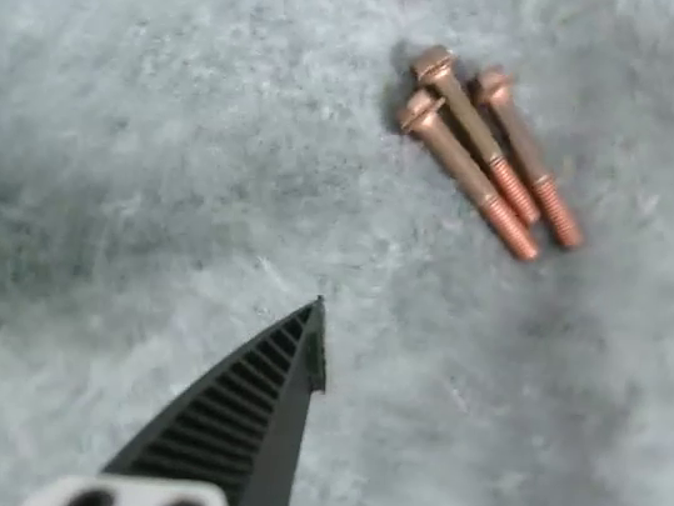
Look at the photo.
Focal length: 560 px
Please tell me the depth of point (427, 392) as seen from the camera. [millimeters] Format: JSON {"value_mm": 196}
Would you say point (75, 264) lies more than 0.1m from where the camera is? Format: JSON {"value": true}
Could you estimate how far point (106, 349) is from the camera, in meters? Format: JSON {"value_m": 0.175}
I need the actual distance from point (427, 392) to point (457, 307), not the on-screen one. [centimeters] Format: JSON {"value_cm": 3.2}
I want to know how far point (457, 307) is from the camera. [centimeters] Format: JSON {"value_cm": 20.5}
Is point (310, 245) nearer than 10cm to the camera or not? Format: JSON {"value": false}
